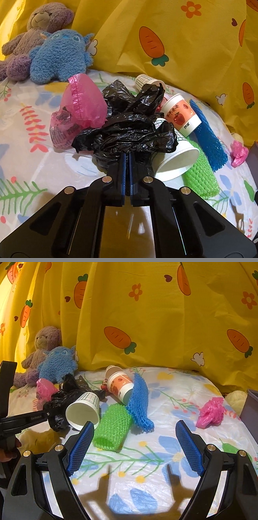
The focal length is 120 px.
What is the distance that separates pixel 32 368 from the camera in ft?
1.724

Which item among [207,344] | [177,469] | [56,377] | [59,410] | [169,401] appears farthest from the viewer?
[56,377]

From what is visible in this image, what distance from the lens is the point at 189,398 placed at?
316mm

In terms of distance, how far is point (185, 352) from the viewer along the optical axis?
1.309ft

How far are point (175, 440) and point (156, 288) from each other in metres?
0.463

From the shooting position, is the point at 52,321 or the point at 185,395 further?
the point at 52,321

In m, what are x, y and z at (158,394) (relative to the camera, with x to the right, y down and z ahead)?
(0.086, 0.011, 0.350)

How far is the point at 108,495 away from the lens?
119 mm

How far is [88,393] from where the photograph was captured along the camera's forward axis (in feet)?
0.881

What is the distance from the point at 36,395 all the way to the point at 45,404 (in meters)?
0.041

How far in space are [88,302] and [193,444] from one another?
0.504 meters

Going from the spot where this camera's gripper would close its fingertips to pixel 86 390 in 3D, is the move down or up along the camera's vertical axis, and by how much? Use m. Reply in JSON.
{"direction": "up", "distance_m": 0.038}

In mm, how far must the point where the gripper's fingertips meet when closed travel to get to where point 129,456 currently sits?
86

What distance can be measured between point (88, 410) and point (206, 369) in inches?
17.59

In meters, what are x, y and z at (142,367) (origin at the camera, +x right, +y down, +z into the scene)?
(0.055, -0.100, 0.518)

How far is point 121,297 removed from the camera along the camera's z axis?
16.29 inches

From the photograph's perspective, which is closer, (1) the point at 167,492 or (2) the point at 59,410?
(1) the point at 167,492

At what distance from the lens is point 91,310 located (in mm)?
372

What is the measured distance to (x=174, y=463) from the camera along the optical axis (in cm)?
15.9

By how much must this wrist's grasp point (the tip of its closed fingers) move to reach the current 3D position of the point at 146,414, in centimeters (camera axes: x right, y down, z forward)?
(3.2, 1.5, 13.5)

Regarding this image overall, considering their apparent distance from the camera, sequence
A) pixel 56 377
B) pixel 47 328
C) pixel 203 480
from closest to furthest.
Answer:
pixel 203 480 < pixel 56 377 < pixel 47 328

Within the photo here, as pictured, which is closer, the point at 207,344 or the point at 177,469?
the point at 177,469

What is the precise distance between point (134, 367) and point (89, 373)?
0.201 meters

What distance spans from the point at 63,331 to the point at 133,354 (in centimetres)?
37.3

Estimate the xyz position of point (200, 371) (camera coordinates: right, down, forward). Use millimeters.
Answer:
(291, -82, 435)

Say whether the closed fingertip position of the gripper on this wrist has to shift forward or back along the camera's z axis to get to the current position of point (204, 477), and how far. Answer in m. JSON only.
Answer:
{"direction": "back", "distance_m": 0.084}

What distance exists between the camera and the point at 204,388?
34.6 cm
